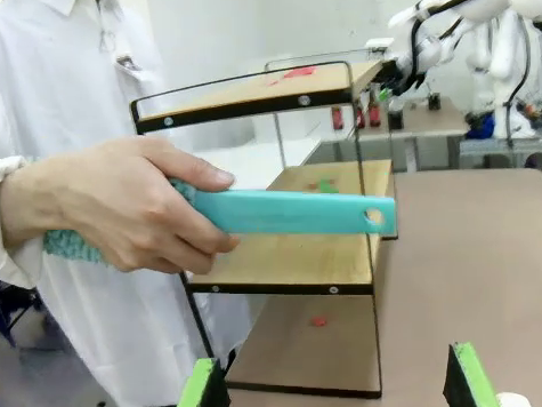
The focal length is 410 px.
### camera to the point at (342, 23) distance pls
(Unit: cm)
around 320 centimetres

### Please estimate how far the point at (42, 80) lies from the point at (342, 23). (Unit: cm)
around 315 centimetres

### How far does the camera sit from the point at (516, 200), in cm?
around 83 centimetres

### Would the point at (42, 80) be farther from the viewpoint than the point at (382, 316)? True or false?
false

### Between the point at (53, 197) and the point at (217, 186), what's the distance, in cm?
around 13 centimetres

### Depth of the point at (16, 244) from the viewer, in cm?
around 32 centimetres

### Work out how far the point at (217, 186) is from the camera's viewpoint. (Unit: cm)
around 28 centimetres

